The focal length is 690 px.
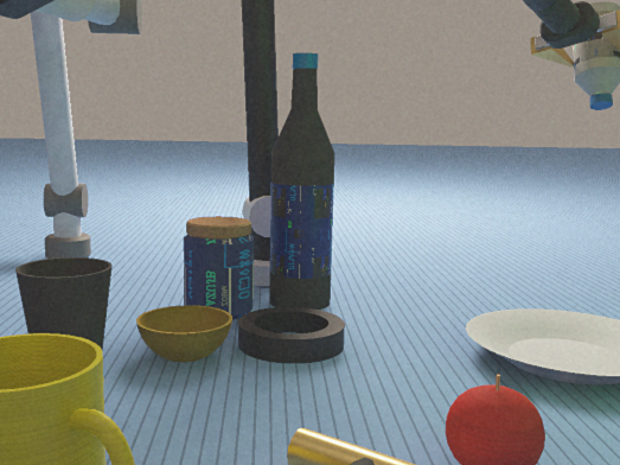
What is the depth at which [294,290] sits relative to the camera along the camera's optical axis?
818mm

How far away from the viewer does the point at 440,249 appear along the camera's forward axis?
47.98 inches

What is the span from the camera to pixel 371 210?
1.68 meters

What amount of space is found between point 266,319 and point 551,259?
0.63 m

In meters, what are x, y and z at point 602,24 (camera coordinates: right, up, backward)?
(0.388, 0.276, -0.930)

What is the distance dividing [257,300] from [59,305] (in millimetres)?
320

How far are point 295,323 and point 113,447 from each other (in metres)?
0.44

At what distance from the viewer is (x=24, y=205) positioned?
1.62 metres

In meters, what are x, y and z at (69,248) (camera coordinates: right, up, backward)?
(-0.370, -0.025, -1.046)

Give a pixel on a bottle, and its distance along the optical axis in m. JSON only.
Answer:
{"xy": [599, 64], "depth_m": 0.991}

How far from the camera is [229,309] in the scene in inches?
30.33

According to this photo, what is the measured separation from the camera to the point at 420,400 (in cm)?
57.8

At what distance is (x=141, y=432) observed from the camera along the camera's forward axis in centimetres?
50.4

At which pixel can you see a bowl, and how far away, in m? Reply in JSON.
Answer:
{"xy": [184, 322], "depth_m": 0.699}

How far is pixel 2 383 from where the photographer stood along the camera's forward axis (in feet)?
1.22

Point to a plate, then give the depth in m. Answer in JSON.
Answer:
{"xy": [575, 345], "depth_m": 0.716}
